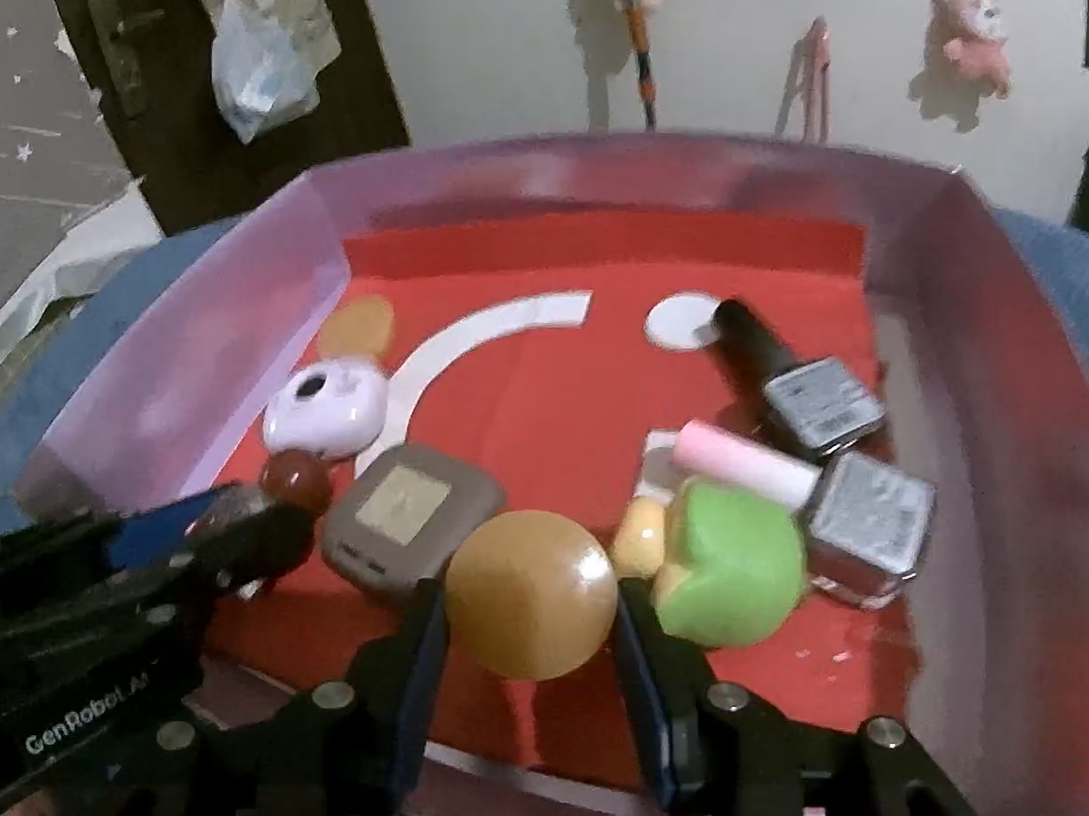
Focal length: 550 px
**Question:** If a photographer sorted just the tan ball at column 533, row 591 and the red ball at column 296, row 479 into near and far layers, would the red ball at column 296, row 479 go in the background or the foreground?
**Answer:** the background

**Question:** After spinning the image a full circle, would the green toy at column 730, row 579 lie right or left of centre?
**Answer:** right

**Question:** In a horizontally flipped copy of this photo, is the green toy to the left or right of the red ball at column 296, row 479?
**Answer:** left

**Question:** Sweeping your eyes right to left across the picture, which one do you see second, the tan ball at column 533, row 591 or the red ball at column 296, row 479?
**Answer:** the red ball

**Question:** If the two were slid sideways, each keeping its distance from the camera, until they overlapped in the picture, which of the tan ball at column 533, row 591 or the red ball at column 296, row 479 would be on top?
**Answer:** the tan ball

